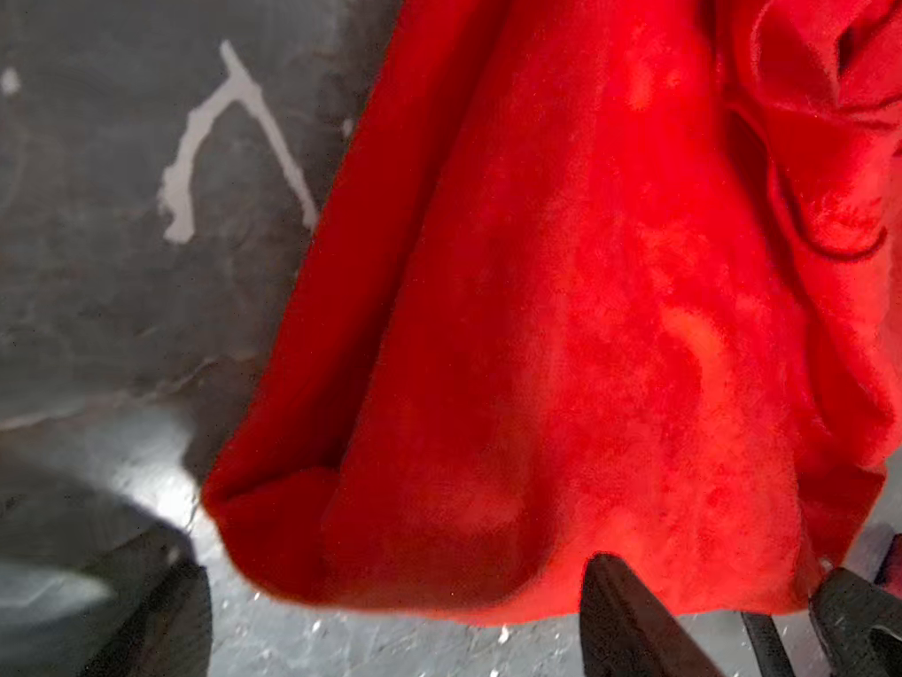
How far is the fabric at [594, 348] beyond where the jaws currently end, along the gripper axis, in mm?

37 millimeters

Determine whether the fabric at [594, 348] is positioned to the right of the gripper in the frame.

yes

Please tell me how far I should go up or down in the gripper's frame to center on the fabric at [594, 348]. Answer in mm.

up by 21 millimeters

